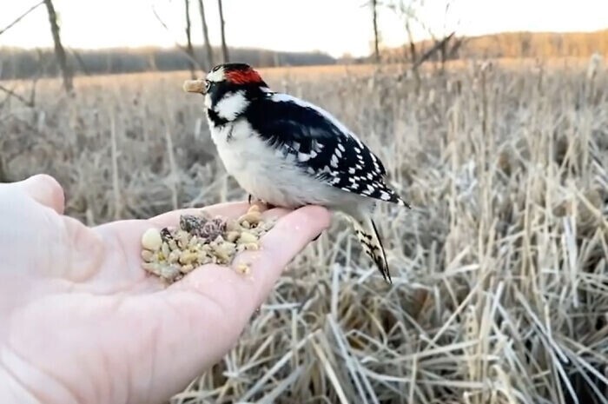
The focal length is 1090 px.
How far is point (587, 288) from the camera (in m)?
0.745
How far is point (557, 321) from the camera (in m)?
0.724
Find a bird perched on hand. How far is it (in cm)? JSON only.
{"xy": [294, 152], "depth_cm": 57.7}
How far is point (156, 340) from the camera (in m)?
0.465
